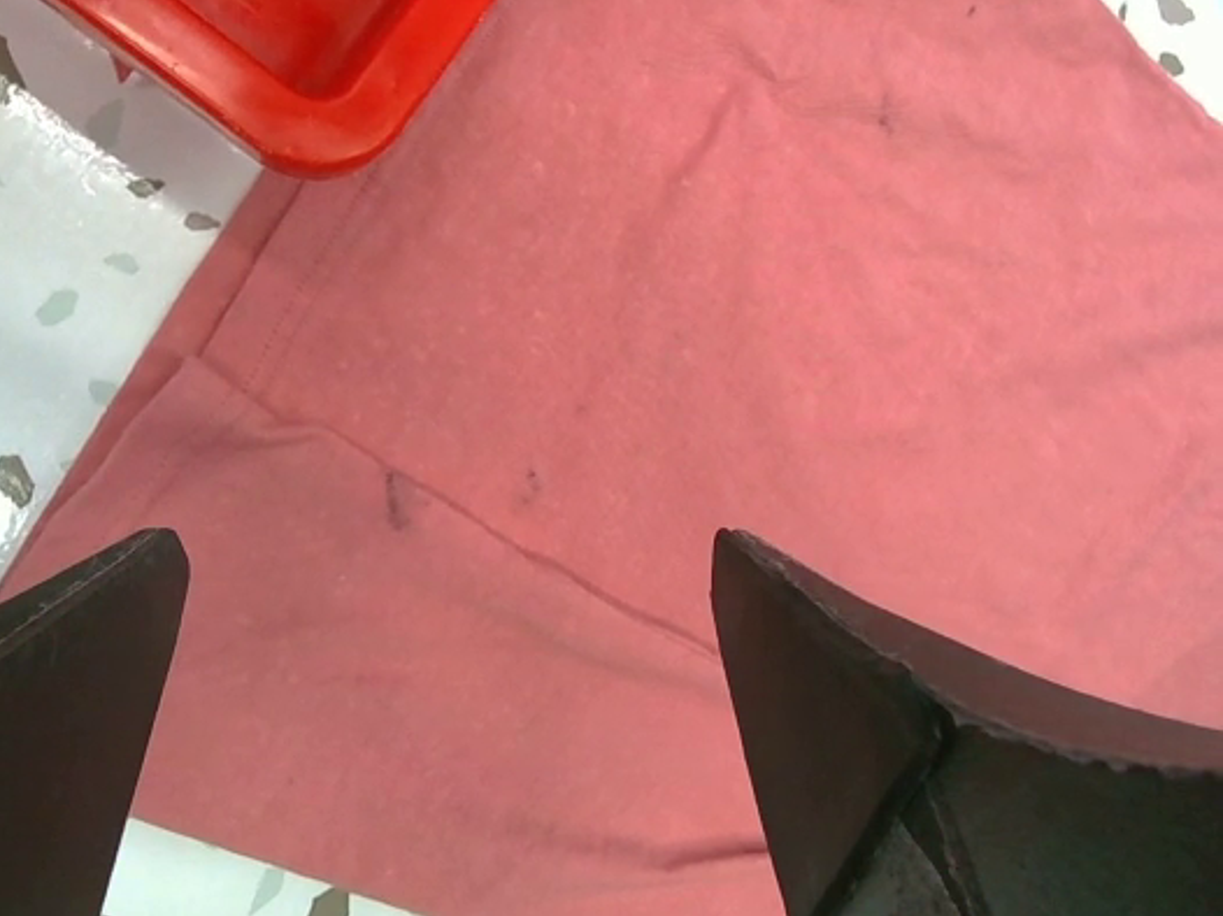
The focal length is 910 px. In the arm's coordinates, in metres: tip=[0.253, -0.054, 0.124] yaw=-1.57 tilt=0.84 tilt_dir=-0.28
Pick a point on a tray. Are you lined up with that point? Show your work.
Tray: at (317, 129)
Spot straight below the gripper: (341, 472)
Offset right in the image: about -0.017 m
Offset up in the image: about 0.076 m
Image right, in the arm's axes = (cos(yaw), sin(yaw)) = (cos(-1.57), sin(-1.57)) = (0.001, -1.000)
Image up, in the arm's axes = (-sin(yaw), cos(yaw)) = (1.000, 0.001)
Move = offset right * image right + offset up * image up = -0.017 * (0.001, -1.000) + 0.076 * (1.000, 0.001) = (0.076, 0.017) m
Target = tip + move = (0.253, -0.054) + (0.076, 0.017) = (0.329, -0.037) m
Length of the move = sqrt(0.076^2 + 0.017^2) = 0.078 m
Lined up (within 0.02 m)? 0.078 >= 0.02, so no
